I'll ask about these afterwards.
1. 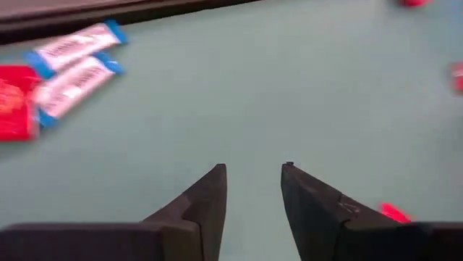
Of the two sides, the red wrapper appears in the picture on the left.
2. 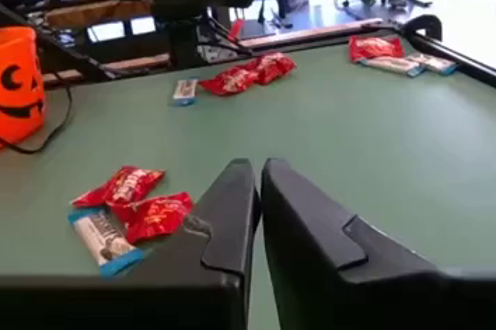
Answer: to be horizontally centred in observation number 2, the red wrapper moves right.
